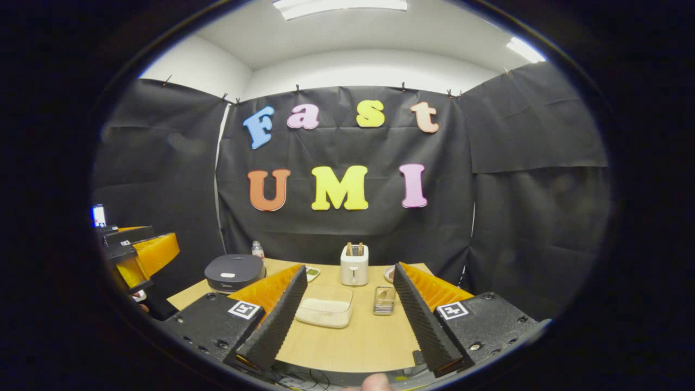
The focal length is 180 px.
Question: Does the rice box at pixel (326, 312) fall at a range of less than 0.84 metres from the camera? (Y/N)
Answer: Y

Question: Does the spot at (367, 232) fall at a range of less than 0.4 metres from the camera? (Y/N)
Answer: N

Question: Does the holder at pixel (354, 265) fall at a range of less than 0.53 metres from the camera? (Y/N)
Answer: N

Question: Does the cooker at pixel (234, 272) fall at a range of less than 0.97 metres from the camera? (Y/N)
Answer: Y

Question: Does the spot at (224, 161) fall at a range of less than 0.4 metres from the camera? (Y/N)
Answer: N

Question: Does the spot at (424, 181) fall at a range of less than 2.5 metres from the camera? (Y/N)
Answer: Y

